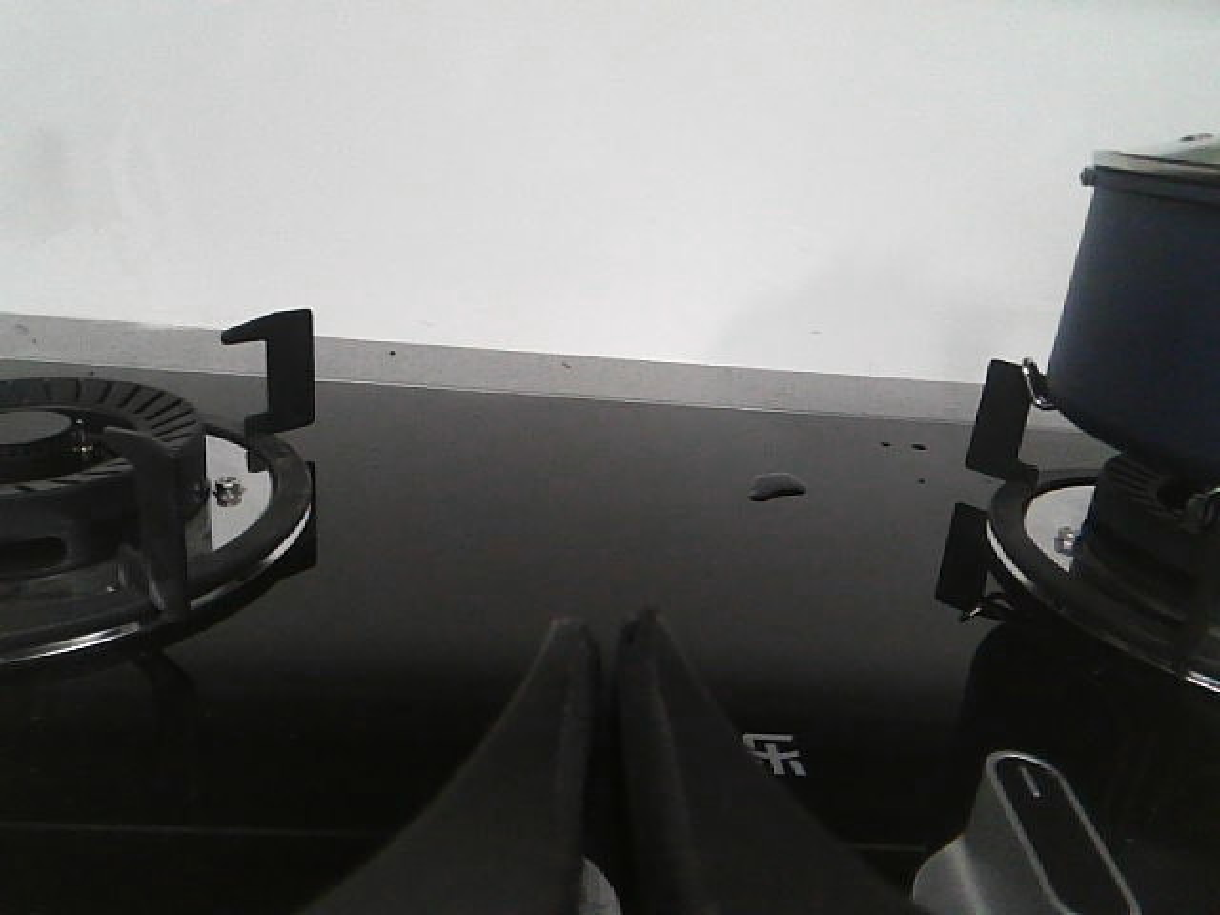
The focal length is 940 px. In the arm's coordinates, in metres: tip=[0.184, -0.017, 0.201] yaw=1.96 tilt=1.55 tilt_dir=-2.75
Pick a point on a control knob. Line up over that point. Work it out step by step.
Control knob: at (1011, 839)
Where the gripper would land: below the image
Gap right in the image ~ 0.079 m
Gap up in the image ~ 0.038 m
Image right, in the arm's axes = (cos(yaw), sin(yaw)) = (cos(1.96), sin(1.96)) = (-0.379, 0.925)
Image up, in the arm's axes = (-sin(yaw), cos(yaw)) = (-0.925, -0.379)
Move = gap right * image right + gap up * image up = 0.079 * (-0.379, 0.925) + 0.038 * (-0.925, -0.379) = (-0.065, 0.059) m
Target = tip + move = (0.184, -0.017) + (-0.065, 0.059) = (0.119, 0.042) m
Distance to move = sqrt((-0.065)**2 + 0.059**2) = 0.088 m
Lined up before moving (within 0.02 m)? 0.088 >= 0.02, so no
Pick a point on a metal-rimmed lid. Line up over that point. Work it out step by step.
Metal-rimmed lid: at (1159, 164)
Where the gripper would land: below the image
Gap right in the image ~ 0.164 m
Gap up in the image ~ 0.193 m
Image right, in the arm's axes = (cos(yaw), sin(yaw)) = (cos(1.96), sin(1.96)) = (-0.379, 0.925)
Image up, in the arm's axes = (-sin(yaw), cos(yaw)) = (-0.925, -0.379)
Move = gap right * image right + gap up * image up = 0.164 * (-0.379, 0.925) + 0.193 * (-0.925, -0.379) = (-0.241, 0.079) m
Target = tip + move = (0.184, -0.017) + (-0.241, 0.079) = (-0.057, 0.062) m
Distance to move = sqrt((-0.241)**2 + 0.079**2) = 0.254 m
Lined up before moving (within 0.02 m)? 0.254 >= 0.02, so no
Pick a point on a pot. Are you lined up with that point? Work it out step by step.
Pot: at (1144, 317)
Where the gripper would land: below the image
Gap right in the image ~ 0.167 m
Gap up in the image ~ 0.185 m
Image right, in the arm's axes = (cos(yaw), sin(yaw)) = (cos(1.96), sin(1.96)) = (-0.379, 0.925)
Image up, in the arm's axes = (-sin(yaw), cos(yaw)) = (-0.925, -0.379)
Move = gap right * image right + gap up * image up = 0.167 * (-0.379, 0.925) + 0.185 * (-0.925, -0.379) = (-0.234, 0.084) m
Target = tip + move = (0.184, -0.017) + (-0.234, 0.084) = (-0.050, 0.067) m
Distance to move = sqrt((-0.234)**2 + 0.084**2) = 0.249 m
Lined up (within 0.02 m)? 0.249 >= 0.02, so no
